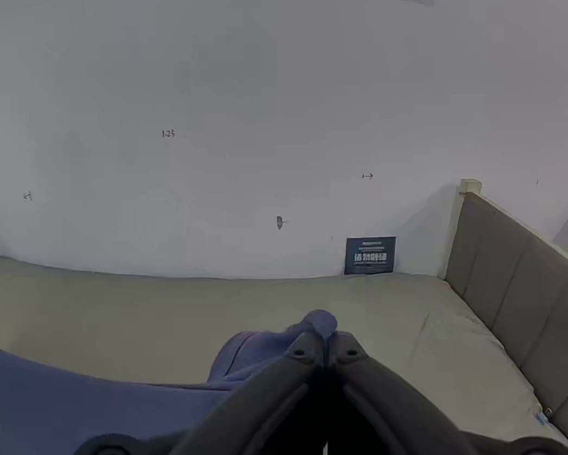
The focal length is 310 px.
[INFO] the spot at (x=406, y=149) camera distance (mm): 896
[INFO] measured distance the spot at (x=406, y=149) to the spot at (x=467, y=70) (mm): 345
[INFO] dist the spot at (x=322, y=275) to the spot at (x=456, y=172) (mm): 592
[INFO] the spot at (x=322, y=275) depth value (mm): 1074
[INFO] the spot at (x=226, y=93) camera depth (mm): 818
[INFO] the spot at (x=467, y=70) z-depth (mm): 781
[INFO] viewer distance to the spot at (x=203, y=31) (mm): 739
